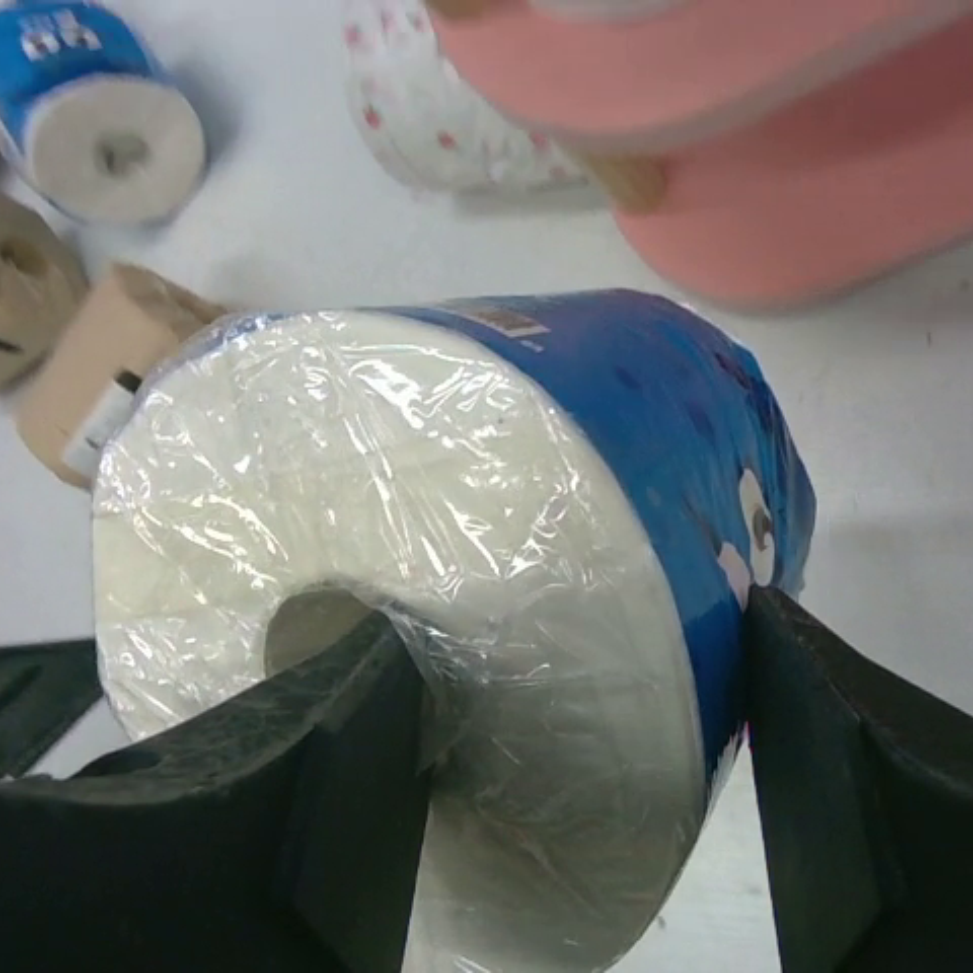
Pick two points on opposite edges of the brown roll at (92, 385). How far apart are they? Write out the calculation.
Real span ≈ 12.5 cm
Edges: (37, 455), (173, 283)
Span in the image = √((173 − 37)² + (455 − 283)²) = 219 px
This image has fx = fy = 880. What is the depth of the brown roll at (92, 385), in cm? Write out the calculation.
Depth = focal length × real span ÷ span in the image = 880 × 12.5 ÷ 219 = 50.2 cm
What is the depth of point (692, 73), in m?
0.262
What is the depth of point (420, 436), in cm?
11.7
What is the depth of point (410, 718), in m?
0.117
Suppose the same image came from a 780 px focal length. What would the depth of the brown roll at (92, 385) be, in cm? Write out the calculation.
Depth = focal length × real span ÷ span in the image = 780 × 12.5 ÷ 219 = 44.5 cm
